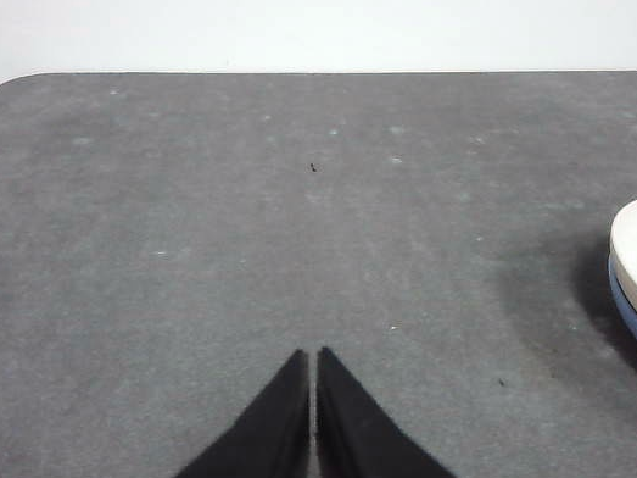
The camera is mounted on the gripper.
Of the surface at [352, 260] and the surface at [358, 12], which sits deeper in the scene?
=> the surface at [358, 12]
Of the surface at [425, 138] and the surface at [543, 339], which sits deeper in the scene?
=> the surface at [425, 138]
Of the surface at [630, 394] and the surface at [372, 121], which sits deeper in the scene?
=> the surface at [372, 121]
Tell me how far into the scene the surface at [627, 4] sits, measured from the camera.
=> 702 mm
